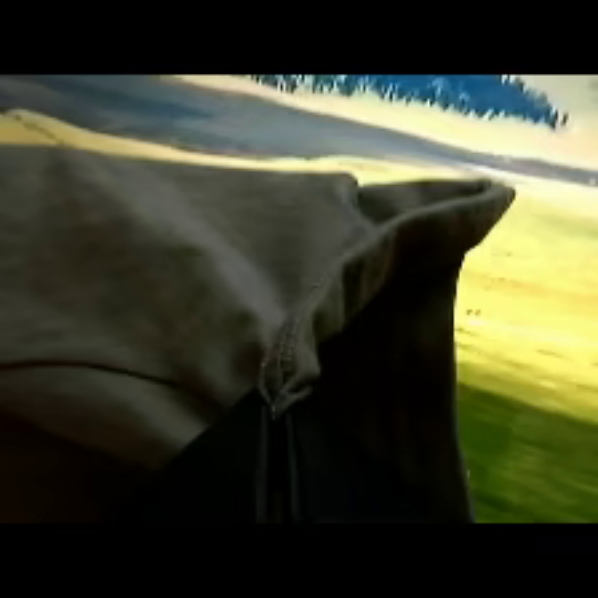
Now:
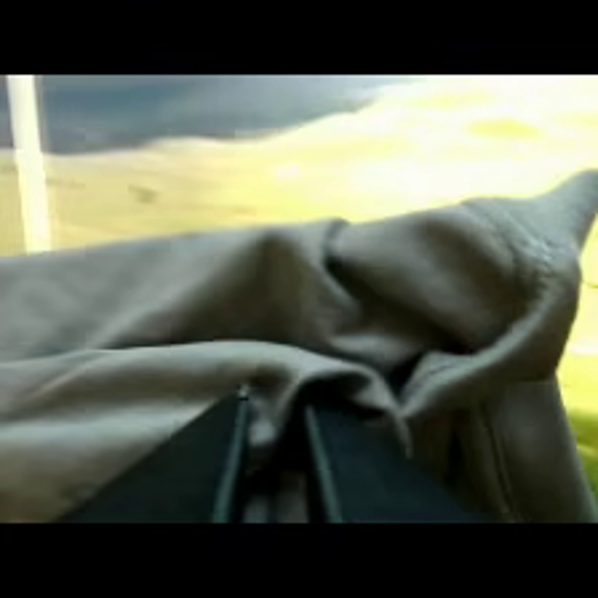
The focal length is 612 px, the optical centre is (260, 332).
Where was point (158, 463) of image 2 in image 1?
on the gripper
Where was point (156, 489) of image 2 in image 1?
on the gripper
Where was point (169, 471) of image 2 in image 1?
on the gripper
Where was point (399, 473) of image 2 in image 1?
on the gripper
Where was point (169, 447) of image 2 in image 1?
on the gripper
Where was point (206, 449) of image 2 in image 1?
on the gripper
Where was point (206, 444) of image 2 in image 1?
on the gripper
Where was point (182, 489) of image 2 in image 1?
on the gripper
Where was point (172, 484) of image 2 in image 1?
on the gripper
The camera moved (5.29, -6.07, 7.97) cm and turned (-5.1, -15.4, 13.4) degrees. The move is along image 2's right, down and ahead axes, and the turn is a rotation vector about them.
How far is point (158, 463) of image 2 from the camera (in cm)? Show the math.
Same point in image 1: it moves with the camera, so can't triangulate
Estimated depth ≈ 11.6 cm
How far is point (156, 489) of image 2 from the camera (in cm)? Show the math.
Same point in image 1: it moves with the camera, so can't triangulate
Estimated depth ≈ 10.6 cm
